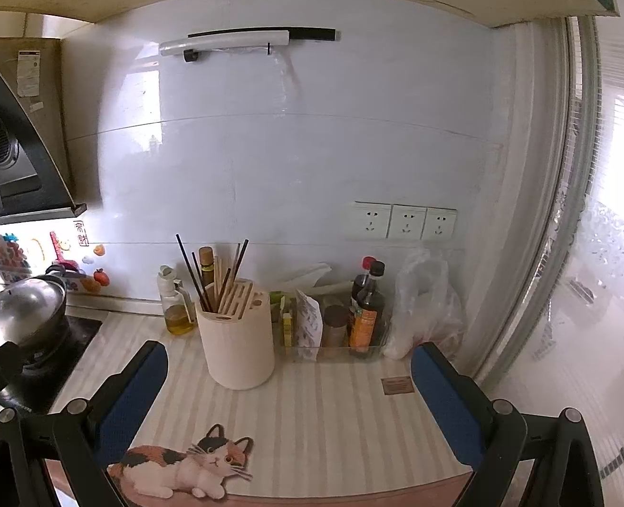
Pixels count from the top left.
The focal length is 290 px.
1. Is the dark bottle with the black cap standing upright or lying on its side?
Standing upright
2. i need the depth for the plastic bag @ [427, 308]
608 mm
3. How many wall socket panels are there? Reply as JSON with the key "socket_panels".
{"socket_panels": 3}
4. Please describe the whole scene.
This is a kitchen counter with a pale striped surface, set against a light tiled wall. A cream holder with utensils stands near the middle, with bottles and a clear plastic bag to its right and a stove with a pan on the left. A cat-shaped decoration is at the front edge, and two black gripper fingers with blue pads reach in from the bottom.
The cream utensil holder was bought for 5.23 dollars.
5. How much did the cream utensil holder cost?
The cream utensil holder cost 5.23 dollars.
